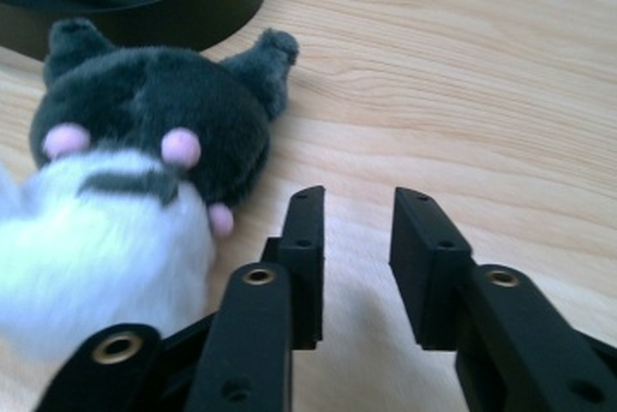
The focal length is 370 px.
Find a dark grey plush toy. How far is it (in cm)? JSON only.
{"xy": [167, 103], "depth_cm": 10.6}
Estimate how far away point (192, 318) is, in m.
0.078
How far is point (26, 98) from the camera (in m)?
0.170
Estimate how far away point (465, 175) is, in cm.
15.2
